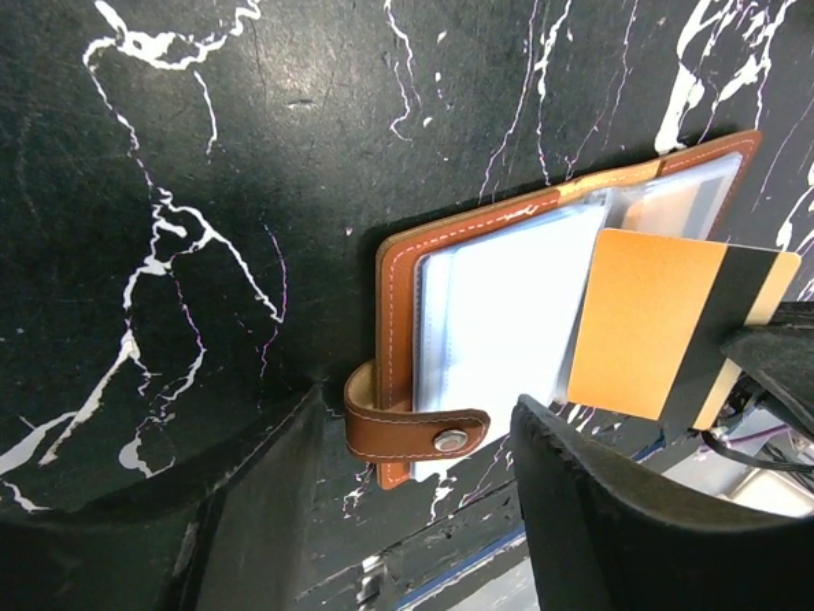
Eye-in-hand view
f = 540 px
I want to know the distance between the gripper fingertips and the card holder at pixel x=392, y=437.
1.3cm
